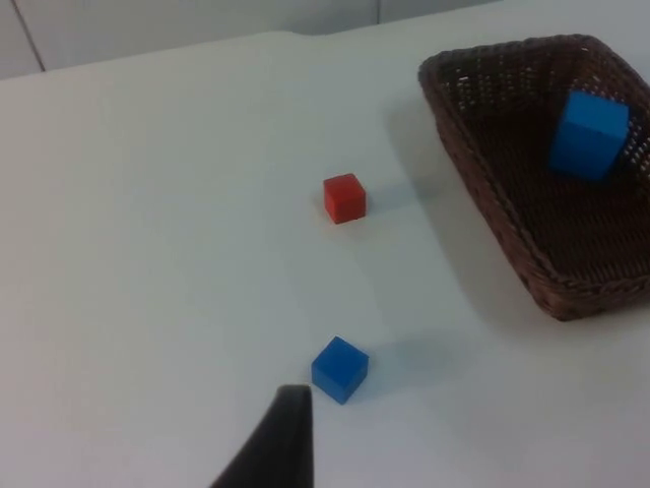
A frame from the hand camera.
The width of the small blue cube located at [339, 368] is 3.5 cm.
Taking depth into account, the small blue cube located at [339, 368] and the small red cube located at [343, 197] are 16.4 cm apart.
The small red cube located at [343, 197] sits 52.6 cm from the camera.
The small red cube located at [343, 197] is approximately 4.0 cm in width.
